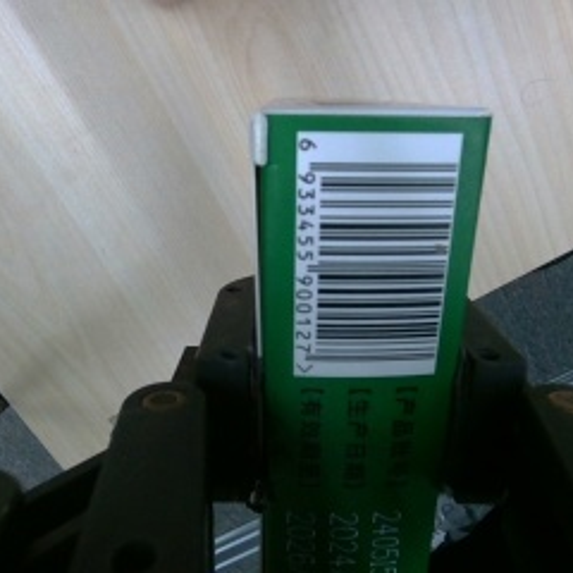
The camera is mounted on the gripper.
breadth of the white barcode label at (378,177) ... 21 millimeters
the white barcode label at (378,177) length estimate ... 34 millimeters
